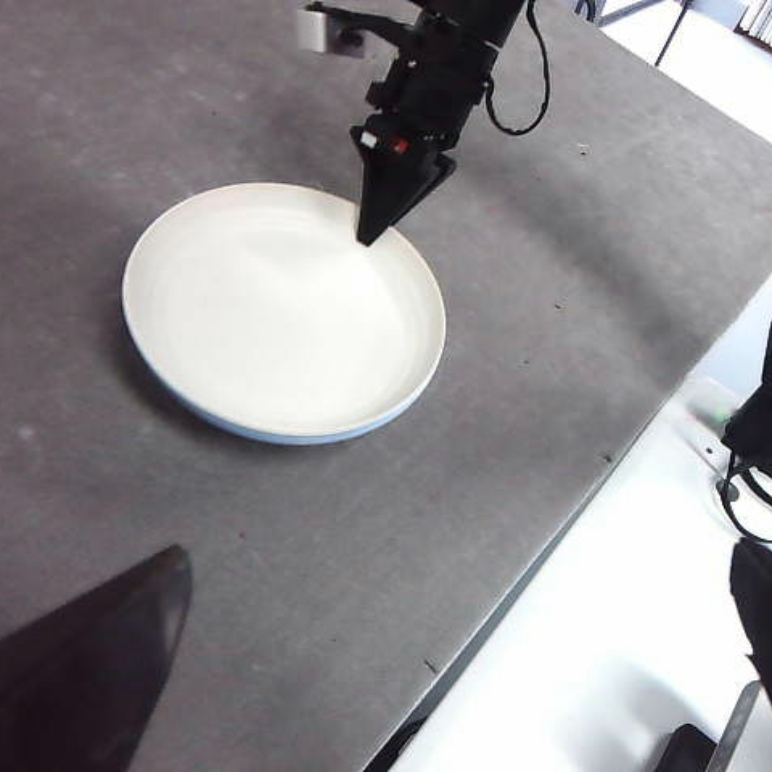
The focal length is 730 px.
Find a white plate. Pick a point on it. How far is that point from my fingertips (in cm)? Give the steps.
Where the fingertips would meet: pixel (469, 562), depth ≈ 12.3 cm
White plate: pixel (293, 333), depth ≈ 52.6 cm
Forward = object depth − fingertip depth = 52.6 − 12.3 = 40.3 cm
Right of the fingertips ≈ -12.4 cm
Down from the fingertips ≈ -6.8 cm
Total distance = √(forward² + right² + down²) = √(40.3² + (-12.4)² + (-6.8)²) = 42.7 cm
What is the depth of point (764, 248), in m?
0.818
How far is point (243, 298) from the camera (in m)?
0.528
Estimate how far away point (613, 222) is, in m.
0.770
